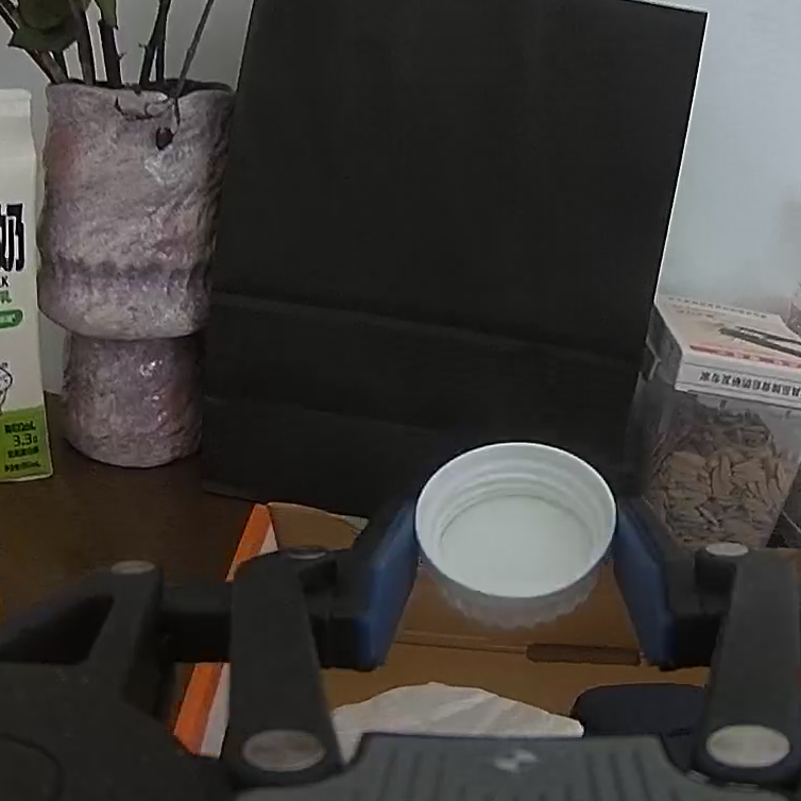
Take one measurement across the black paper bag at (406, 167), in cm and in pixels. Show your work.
Actual size ≈ 25.0 cm
Endpoints: (231, 138), (669, 211)
Size in the image = √((669 − 231)² + (211 − 138)²) = 444 px
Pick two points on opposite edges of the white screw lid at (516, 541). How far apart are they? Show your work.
Actual size ≈ 3.2 cm
Endpoints: (516, 442), (516, 627)
Size in the image = 627 − 442 = 185 px
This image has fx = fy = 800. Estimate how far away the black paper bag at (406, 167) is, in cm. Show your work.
Distance from the camera = focal length × actual size / size in the image = 800 × 25.0 / 444 = 45.0 cm
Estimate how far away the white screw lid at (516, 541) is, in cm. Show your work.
Distance from the camera = focal length × actual size / size in the image = 800 × 3.2 / 185 = 13.8 cm
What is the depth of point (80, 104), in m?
0.387
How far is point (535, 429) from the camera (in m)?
0.472
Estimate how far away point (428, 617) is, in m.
0.367
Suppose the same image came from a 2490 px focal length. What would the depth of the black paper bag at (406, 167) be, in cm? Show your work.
Distance from the camera = focal length × actual size / size in the image = 2490 × 25.0 / 444 = 140.2 cm
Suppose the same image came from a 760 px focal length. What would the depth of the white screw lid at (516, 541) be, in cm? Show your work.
Distance from the camera = focal length × actual size / size in the image = 760 × 3.2 / 185 = 13.1 cm
